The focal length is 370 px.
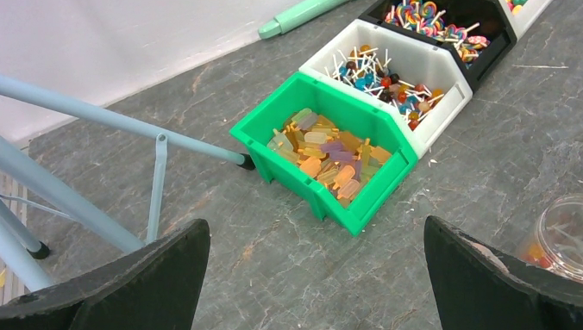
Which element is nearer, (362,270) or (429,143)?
(362,270)

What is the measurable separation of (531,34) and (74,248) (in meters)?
0.70

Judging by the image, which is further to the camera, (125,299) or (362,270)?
(362,270)

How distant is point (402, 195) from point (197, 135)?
1.007ft

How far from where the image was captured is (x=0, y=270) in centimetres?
54.6

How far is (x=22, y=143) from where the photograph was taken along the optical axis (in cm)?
64.4

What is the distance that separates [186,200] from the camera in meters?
0.49

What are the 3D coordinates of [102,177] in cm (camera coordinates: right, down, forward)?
(-27.0, 1.8, 55.4)

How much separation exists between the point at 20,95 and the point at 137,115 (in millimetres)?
354

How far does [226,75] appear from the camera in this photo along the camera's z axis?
62.7 cm

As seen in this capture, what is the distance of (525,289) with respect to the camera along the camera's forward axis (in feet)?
0.24

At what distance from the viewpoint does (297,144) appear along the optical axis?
47.0 centimetres

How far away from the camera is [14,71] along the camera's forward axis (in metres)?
0.60

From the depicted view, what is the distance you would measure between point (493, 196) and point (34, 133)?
2.301ft

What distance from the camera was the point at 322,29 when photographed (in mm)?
641

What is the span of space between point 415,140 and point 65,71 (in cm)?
55.2

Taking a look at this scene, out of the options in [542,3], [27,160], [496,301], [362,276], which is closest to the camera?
[496,301]

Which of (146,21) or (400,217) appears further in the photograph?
(146,21)

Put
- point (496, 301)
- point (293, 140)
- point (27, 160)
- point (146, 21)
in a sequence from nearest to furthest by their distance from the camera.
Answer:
point (496, 301) → point (27, 160) → point (293, 140) → point (146, 21)

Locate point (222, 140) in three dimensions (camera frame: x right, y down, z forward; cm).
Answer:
(-9.7, -3.4, 54.2)

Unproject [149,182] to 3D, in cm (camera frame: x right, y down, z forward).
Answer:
(-19.4, 2.4, 52.7)

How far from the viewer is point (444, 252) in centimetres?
11.9

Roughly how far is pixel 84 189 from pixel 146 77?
0.22 metres
